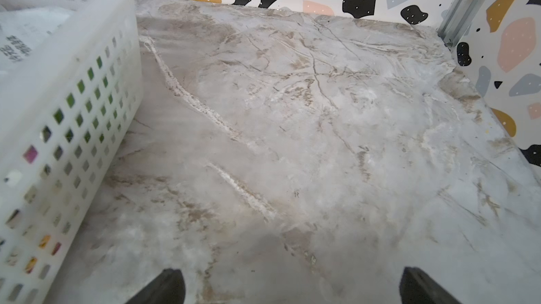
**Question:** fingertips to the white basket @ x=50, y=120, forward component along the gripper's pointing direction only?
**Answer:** 1.2 in

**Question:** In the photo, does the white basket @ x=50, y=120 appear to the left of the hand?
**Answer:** yes

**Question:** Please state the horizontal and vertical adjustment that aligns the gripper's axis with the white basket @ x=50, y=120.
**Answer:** 4.2 in left, 2.1 in up

